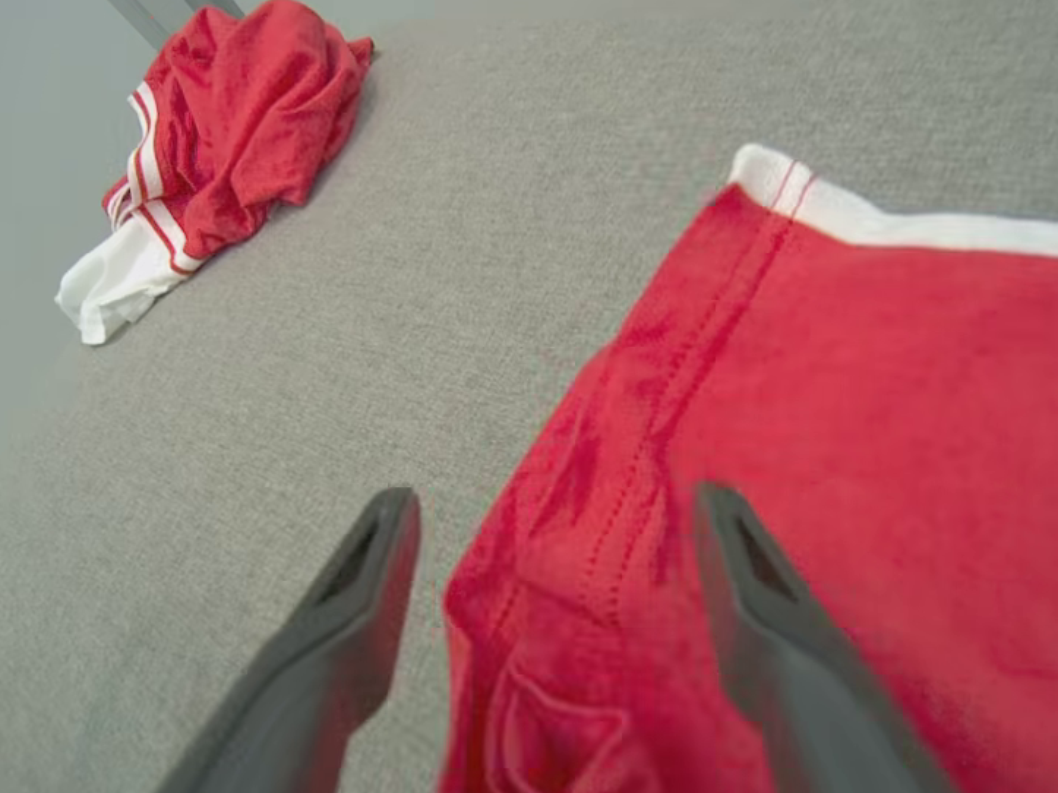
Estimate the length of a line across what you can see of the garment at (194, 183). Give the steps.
Actual size ≈ 22.2 cm
Opposite edges: (88, 343), (310, 11)
Size in the image = √((310 - 88)² + (343 - 11)²) = 399 px
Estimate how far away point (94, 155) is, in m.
0.92
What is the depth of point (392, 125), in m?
0.36
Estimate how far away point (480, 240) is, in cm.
27.2
